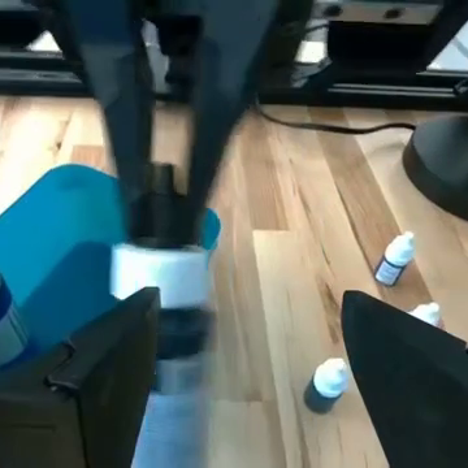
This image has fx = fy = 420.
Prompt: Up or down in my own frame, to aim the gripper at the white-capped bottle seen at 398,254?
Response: For pointing at the white-capped bottle seen at 398,254, the required vertical shift in gripper coordinates is down.

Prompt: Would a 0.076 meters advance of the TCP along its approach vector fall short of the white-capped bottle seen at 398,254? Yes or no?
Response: yes

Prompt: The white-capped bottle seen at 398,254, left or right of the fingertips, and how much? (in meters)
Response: For the white-capped bottle seen at 398,254: 0.117 meters right.

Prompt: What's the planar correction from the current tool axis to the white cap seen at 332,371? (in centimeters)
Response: The in-plane displacement from the gripper axis to the white cap seen at 332,371 amounts to 5.0 centimeters right and 9.2 centimeters down.

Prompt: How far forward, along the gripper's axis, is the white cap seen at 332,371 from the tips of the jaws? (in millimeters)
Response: Looks like 95 millimeters.

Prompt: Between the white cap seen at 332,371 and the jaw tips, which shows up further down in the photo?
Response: The white cap seen at 332,371 is further down in the photo.

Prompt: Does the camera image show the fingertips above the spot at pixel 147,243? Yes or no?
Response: No.

